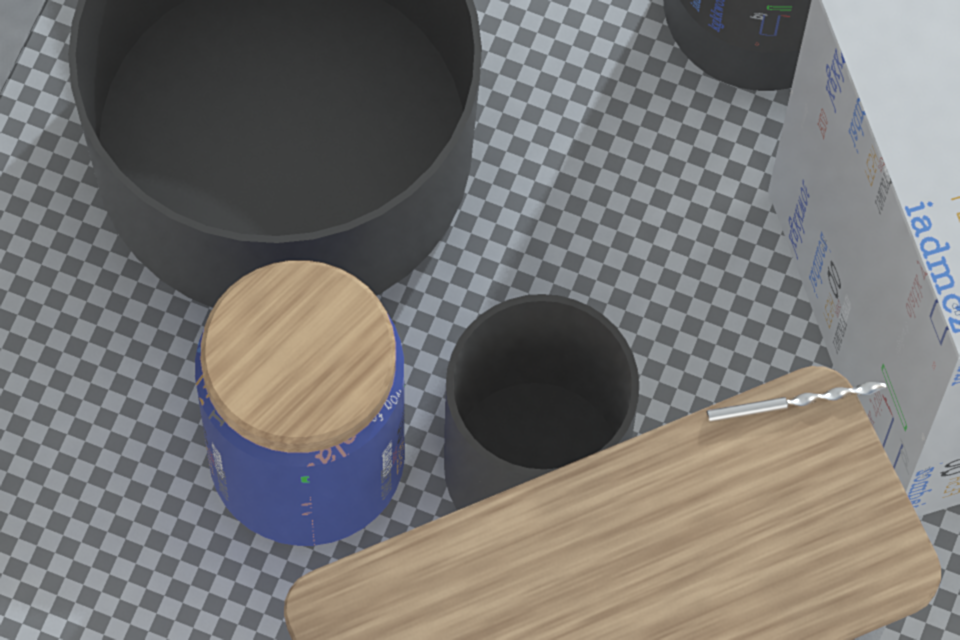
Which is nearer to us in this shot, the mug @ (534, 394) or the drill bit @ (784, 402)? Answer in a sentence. The drill bit is closer to the camera.
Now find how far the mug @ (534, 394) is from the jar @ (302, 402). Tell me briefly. About 16 centimetres apart.
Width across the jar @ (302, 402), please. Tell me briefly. Roughly 8 centimetres.
